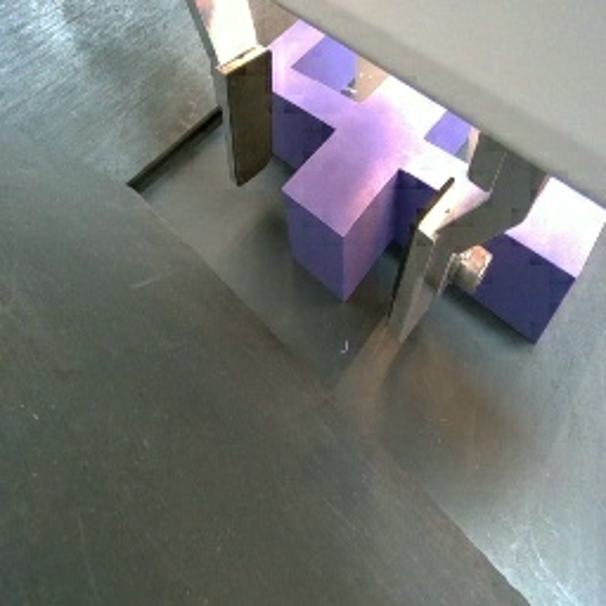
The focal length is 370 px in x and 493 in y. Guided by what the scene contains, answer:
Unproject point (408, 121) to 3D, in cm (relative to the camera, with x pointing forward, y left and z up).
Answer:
(15.0, -4.6, 5.6)

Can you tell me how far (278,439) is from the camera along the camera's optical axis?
92 mm

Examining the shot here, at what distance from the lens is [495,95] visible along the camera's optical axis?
61mm

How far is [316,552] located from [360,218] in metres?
0.09

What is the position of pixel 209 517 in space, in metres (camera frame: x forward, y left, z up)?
(0.064, 0.015, -0.028)

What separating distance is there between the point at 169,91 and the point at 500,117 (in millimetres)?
179

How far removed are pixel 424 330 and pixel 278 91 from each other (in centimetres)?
10.3

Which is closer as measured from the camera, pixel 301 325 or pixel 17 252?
pixel 17 252

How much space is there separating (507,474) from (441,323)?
45mm

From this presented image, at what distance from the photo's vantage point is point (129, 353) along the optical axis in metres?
0.09

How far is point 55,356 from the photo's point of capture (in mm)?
74

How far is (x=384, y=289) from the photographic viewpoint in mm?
151

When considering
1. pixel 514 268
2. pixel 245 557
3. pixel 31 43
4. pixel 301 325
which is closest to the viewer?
pixel 245 557

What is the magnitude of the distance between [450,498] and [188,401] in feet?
0.28

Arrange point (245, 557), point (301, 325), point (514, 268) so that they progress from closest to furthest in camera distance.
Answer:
point (245, 557), point (514, 268), point (301, 325)

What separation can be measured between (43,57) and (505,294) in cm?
21.6

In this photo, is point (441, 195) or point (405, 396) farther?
point (405, 396)

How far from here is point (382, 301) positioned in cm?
14.9

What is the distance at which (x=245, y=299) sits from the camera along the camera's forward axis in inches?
6.18

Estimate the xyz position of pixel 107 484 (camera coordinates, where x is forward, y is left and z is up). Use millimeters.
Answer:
(59, 30, -22)

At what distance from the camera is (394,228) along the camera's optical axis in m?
0.16

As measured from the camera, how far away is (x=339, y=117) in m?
0.16
